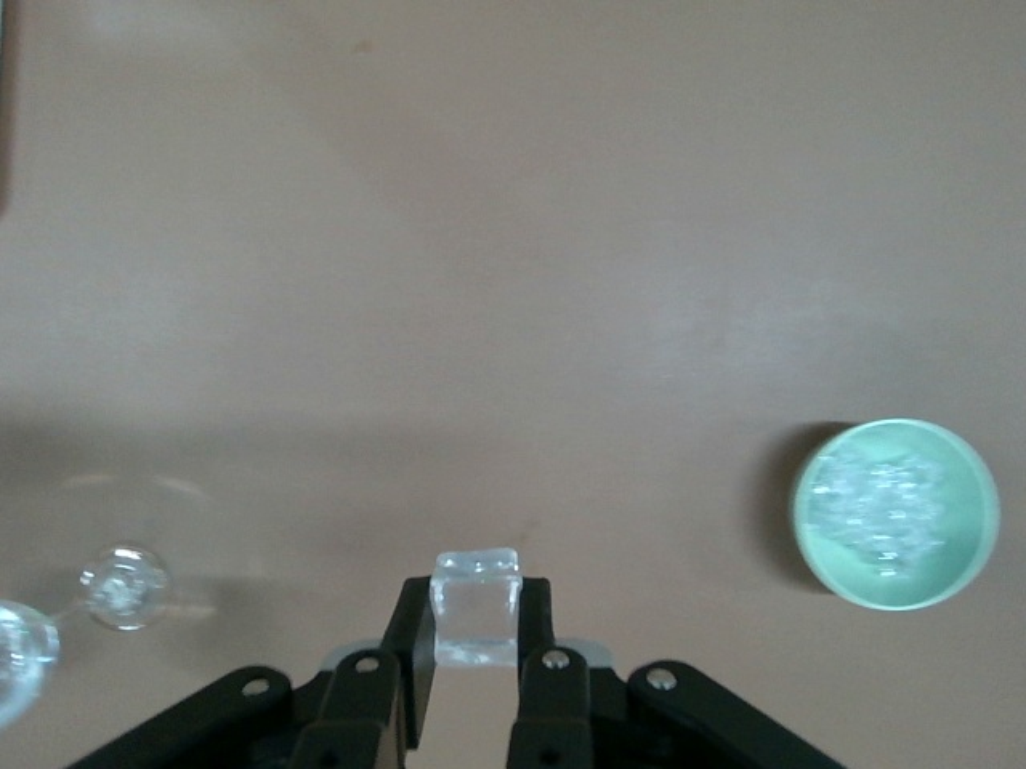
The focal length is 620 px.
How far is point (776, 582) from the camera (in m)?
0.488
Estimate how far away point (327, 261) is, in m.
0.493
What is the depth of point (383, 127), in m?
0.490
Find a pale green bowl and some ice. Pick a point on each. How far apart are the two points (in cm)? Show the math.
Pale green bowl: at (967, 492), depth ≈ 44.0 cm
Ice: at (475, 583), depth ≈ 14.8 cm
Gap across the image ≈ 33.4 cm
Depth gap = 44.0 − 14.8 = 29.2 cm
Straight-line distance = √(gap across the image² + depth gap²) = √(33.4² + 29.2²) = 44.4 cm
